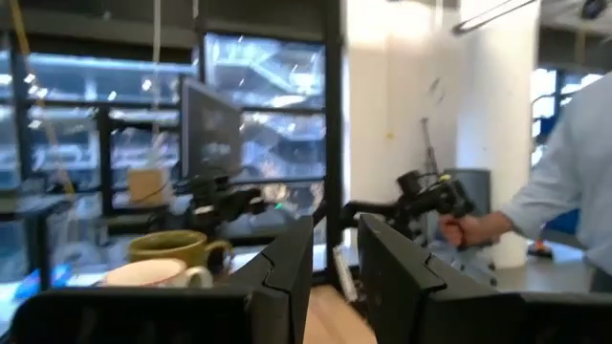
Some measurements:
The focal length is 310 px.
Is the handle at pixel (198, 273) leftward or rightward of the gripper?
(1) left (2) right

1

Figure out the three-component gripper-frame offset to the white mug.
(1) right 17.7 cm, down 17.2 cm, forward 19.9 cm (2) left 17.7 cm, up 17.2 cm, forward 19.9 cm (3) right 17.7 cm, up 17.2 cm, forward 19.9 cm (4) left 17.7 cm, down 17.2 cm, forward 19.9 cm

4

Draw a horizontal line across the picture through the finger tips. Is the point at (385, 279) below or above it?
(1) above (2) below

2

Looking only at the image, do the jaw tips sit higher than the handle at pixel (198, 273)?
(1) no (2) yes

2

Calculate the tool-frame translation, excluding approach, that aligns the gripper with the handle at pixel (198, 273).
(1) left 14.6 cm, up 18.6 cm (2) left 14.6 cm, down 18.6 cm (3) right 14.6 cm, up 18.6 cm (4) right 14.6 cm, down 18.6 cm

2

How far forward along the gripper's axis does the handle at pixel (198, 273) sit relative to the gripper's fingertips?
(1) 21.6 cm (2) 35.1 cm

1

